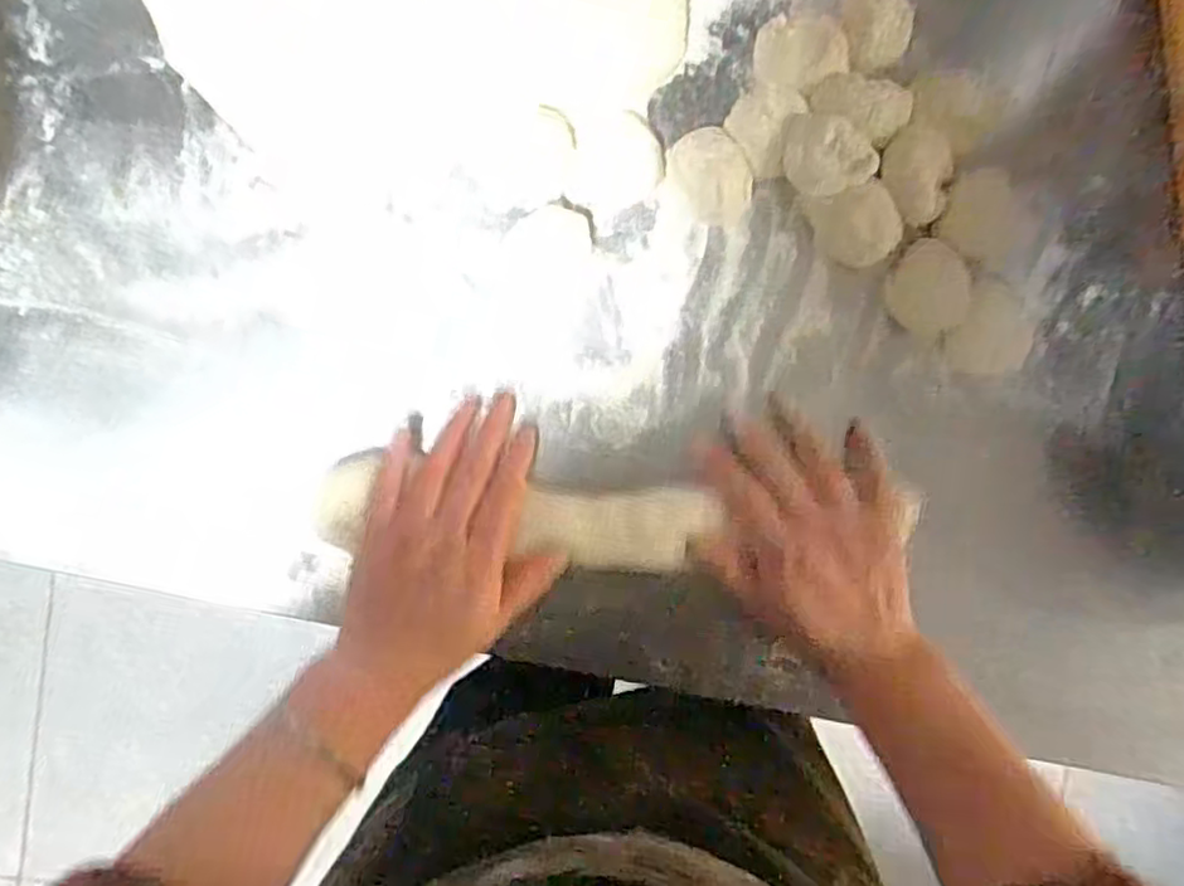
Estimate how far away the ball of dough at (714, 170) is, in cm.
41.4
